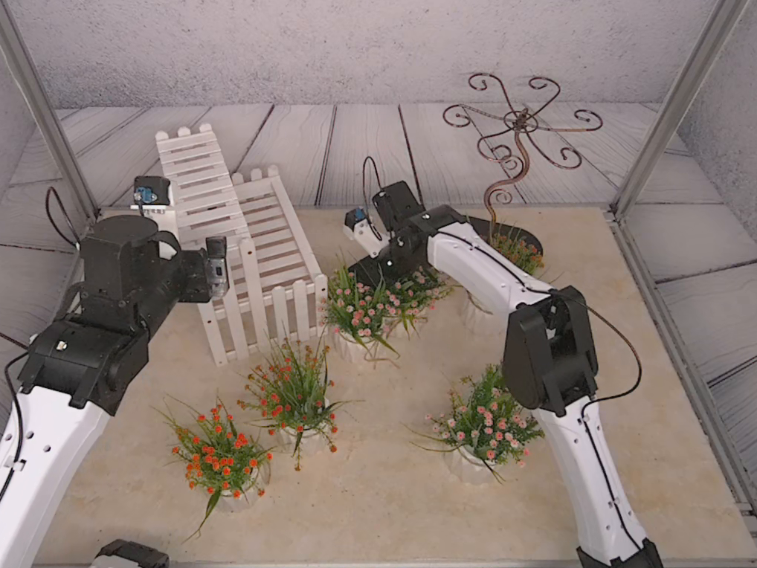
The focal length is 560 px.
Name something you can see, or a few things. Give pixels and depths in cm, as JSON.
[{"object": "orange flower potted plant", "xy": [218, 462], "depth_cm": 72.2}, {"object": "bronze wire scroll stand", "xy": [518, 123], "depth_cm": 92.5}]
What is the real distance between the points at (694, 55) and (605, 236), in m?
0.38
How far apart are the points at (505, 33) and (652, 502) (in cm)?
78.3
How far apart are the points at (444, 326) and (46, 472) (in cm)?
74.9
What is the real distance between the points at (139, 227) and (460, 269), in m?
0.41
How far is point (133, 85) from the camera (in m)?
1.04
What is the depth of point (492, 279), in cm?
68.3
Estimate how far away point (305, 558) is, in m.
0.79
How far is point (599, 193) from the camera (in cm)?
124.5
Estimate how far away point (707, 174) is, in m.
1.00
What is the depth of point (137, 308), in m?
0.53
